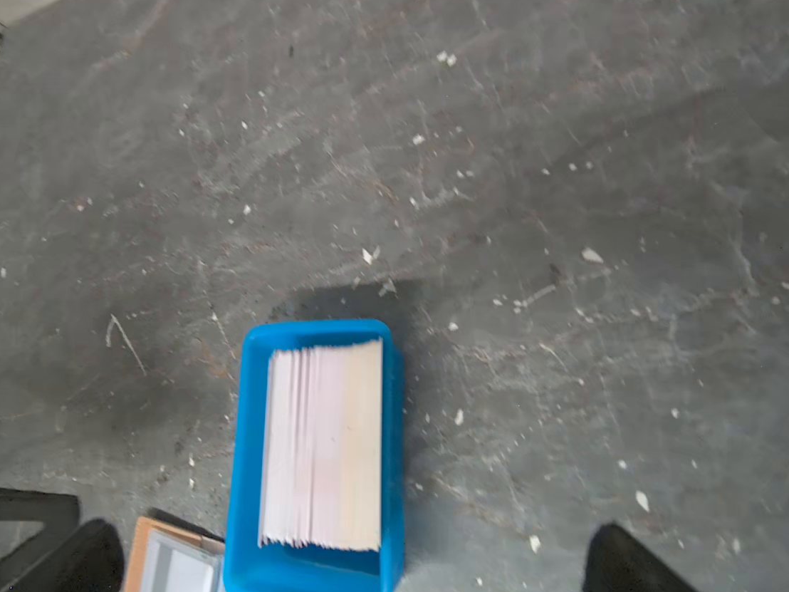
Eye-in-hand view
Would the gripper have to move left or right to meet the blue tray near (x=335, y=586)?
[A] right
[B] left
B
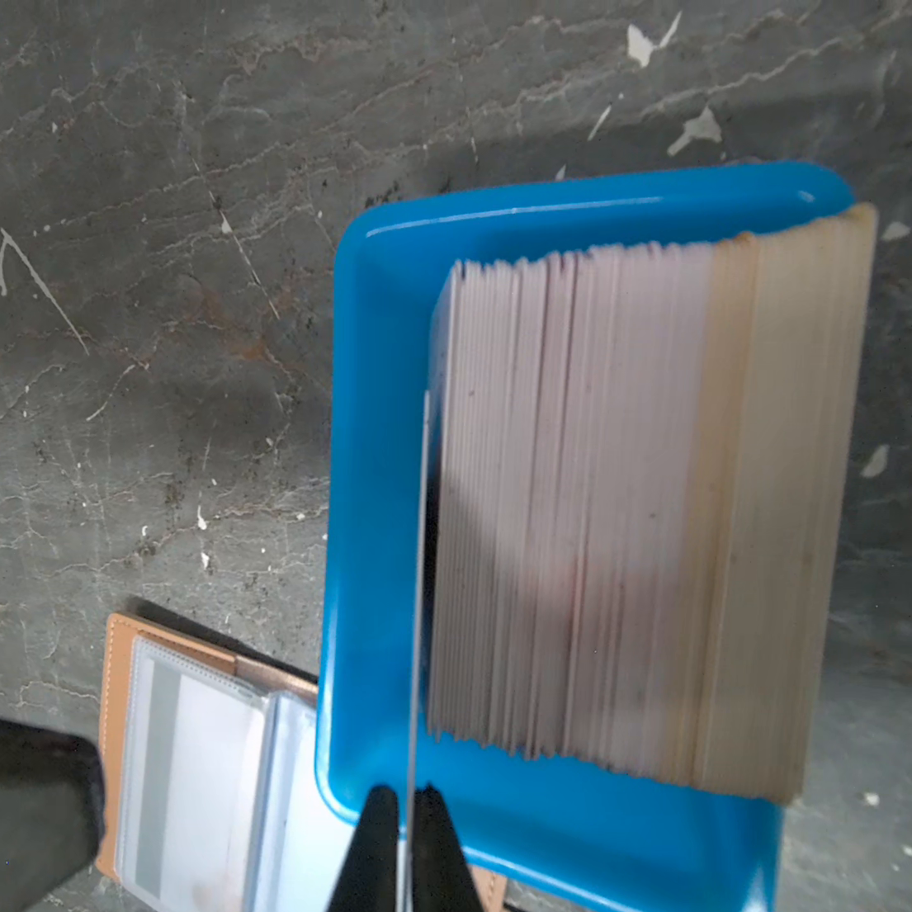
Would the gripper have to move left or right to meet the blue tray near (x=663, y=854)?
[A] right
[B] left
A
